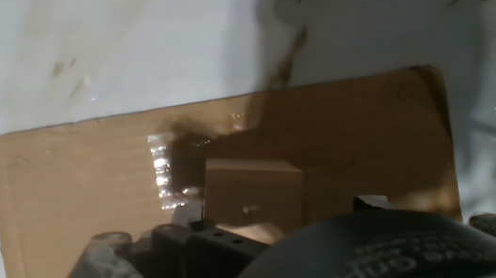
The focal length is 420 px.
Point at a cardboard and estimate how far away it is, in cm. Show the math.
Position in the image: (253, 187)
Edges: (204, 200), (302, 202)
Size in the image = √((302 − 204)² + (202 − 200)²) = 98 px
Physical size ≈ 5.0 cm
Distance from the camera = focal length × physical size / size in the image = 420 × 5.0 / 98 = 21.4 cm
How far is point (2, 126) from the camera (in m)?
0.272
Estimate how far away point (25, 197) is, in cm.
27.1
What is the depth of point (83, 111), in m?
0.271
